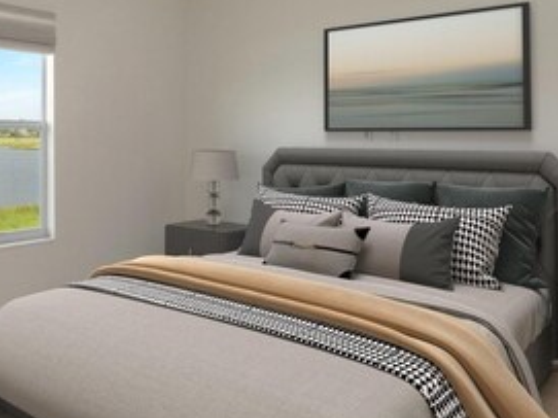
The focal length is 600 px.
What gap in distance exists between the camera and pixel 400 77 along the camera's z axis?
4.11 m

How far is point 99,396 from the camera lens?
6.73 feet

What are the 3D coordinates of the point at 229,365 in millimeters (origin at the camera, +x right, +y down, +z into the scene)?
(-175, 481, 2001)

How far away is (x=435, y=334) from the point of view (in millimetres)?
2261

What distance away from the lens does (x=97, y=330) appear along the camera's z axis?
7.46 ft

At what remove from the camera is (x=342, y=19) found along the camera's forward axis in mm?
4279

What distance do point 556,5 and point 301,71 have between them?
1.61 meters

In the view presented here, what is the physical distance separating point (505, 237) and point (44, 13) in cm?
307

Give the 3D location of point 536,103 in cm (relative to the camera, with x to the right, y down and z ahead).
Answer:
(143, -64, 381)

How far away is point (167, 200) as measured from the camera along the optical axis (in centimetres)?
503

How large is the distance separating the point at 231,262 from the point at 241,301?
76 centimetres

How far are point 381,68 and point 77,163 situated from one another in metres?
2.22

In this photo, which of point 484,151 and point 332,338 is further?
point 484,151

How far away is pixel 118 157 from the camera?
4494 mm

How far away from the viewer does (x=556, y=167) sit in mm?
3646

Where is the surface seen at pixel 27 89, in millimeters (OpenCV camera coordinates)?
(-1754, -825, 3879)

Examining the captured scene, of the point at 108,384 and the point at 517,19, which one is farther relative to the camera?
the point at 517,19

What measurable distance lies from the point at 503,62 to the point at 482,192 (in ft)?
2.71

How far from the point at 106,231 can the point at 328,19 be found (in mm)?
2274

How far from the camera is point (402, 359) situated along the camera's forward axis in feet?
6.90
